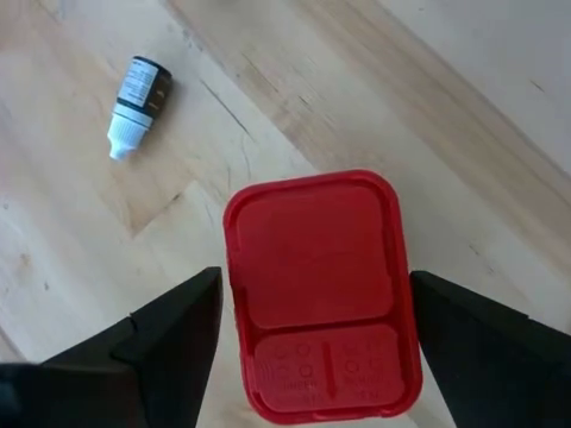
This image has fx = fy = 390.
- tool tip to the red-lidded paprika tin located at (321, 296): 1 centimeter
